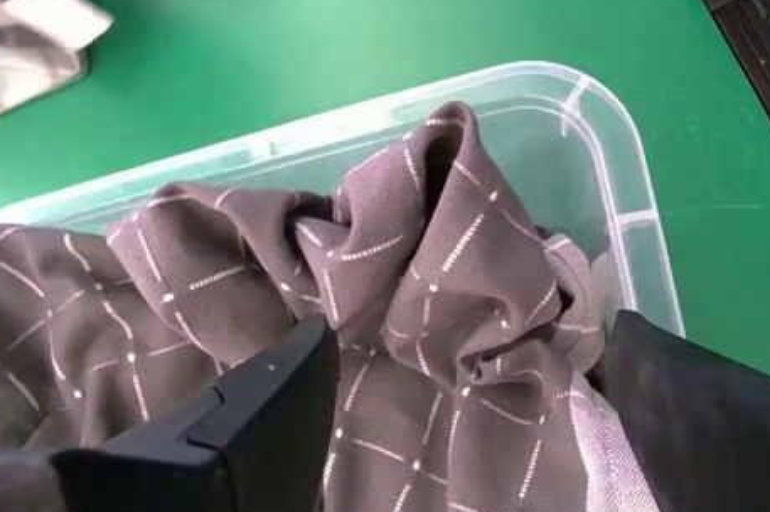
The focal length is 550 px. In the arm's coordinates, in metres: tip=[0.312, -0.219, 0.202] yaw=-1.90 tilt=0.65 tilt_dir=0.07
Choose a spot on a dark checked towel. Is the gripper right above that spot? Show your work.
Dark checked towel: at (433, 277)
Where the gripper would land: (516, 358)
Gap right in the image ~ -0.018 m
Gap up in the image ~ 0.022 m
Image right, in the arm's axes = (cos(yaw), sin(yaw)) = (cos(-1.90), sin(-1.90)) = (-0.323, -0.946)
Image up, in the arm's axes = (-sin(yaw), cos(yaw)) = (0.946, -0.323)
Move = gap right * image right + gap up * image up = -0.018 * (-0.323, -0.946) + 0.022 * (0.946, -0.323) = (0.027, 0.010) m
New position = tip + move = (0.312, -0.219) + (0.027, 0.010) = (0.339, -0.209) m
Distance to move = sqrt(0.027**2 + 0.010**2) = 0.029 m
Lined up (within 0.02 m)? 0.029 >= 0.02, so no
